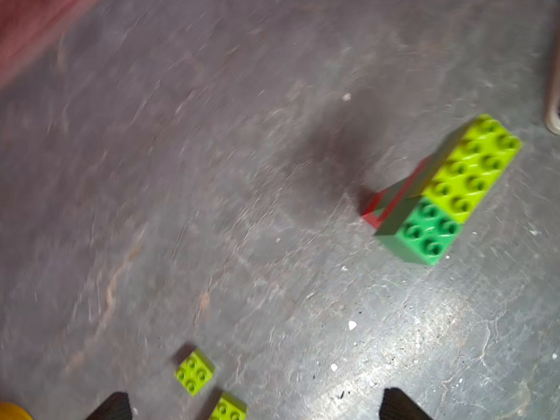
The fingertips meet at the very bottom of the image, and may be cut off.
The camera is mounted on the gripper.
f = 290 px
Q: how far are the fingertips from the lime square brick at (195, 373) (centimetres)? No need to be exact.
Approx. 24 cm
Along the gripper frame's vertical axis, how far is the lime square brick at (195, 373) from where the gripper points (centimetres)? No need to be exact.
17 cm down
